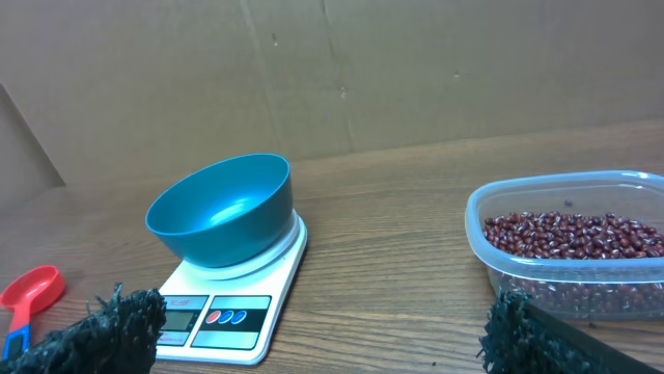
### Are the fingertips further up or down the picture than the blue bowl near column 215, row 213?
Down.

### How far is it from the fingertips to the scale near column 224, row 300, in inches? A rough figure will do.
approx 11 inches

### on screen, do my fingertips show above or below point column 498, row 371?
Above.

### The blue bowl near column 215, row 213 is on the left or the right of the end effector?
Left!

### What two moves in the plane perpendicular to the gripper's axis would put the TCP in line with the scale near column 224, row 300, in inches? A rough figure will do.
Left 4 inches; down 7 inches.

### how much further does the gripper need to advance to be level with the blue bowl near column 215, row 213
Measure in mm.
About 327 millimetres.

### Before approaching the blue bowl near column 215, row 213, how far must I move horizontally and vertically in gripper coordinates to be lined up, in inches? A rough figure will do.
Left 6 inches; down 6 inches.

